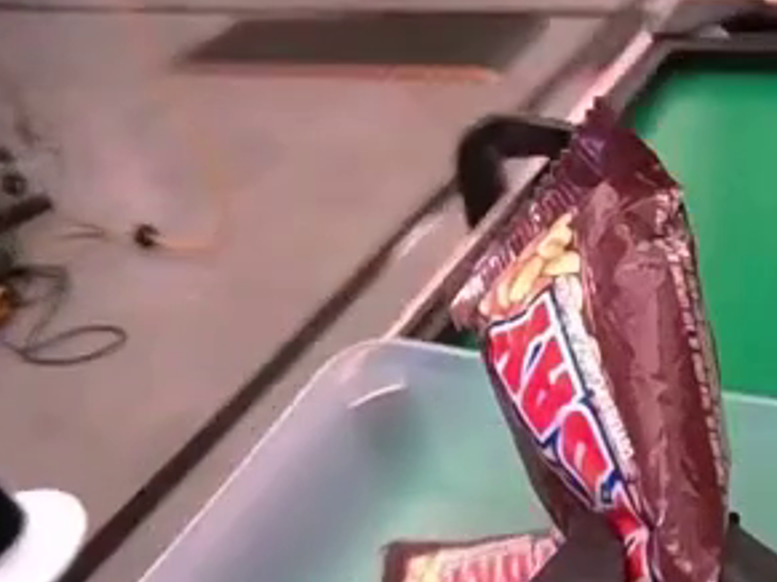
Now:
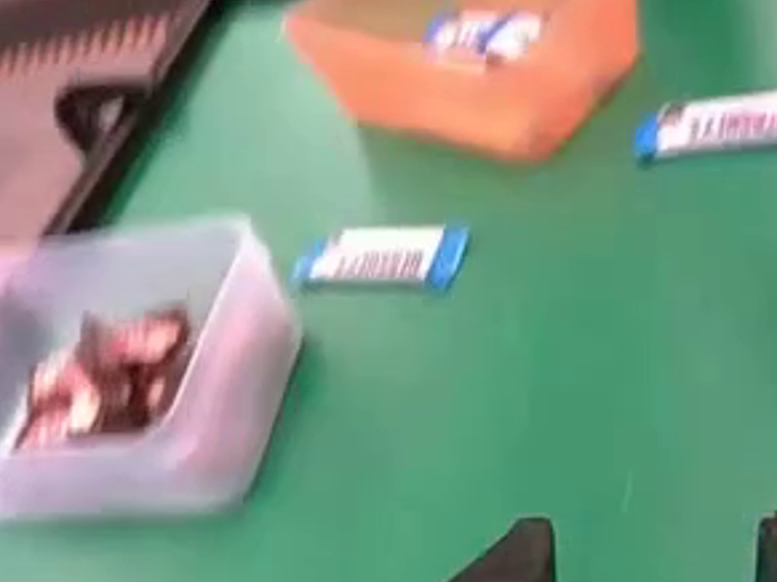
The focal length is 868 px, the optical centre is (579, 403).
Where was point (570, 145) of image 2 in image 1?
out of view
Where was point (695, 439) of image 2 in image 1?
out of view
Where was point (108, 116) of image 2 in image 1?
[519, 172]
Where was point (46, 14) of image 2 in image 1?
[335, 38]
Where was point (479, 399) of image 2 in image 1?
out of view
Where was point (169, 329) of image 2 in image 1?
hidden
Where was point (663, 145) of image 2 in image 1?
out of view
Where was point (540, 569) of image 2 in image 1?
on the gripper
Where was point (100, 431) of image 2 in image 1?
out of view
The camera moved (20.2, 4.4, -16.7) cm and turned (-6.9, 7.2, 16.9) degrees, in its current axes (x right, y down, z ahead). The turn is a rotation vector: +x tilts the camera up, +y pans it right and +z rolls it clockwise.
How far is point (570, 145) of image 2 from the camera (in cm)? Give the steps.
In image 1: out of view, so can't triangulate
Estimated depth: about 47.0 cm
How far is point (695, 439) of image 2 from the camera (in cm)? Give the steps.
In image 1: out of view, so can't triangulate
Estimated depth: about 34.2 cm
